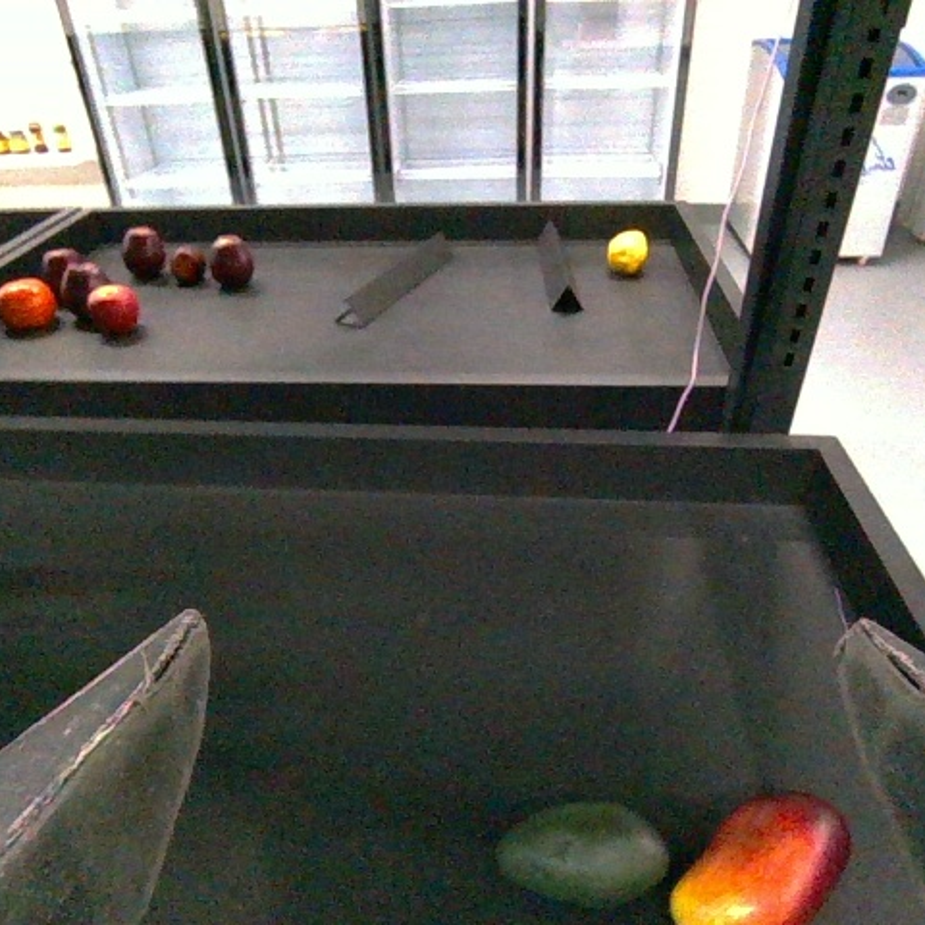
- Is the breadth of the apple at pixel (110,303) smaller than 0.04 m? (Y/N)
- N
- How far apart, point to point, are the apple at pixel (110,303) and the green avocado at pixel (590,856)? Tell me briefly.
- Approximately 1.091 m.
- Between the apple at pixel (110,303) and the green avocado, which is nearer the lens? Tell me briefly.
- The green avocado is in front.
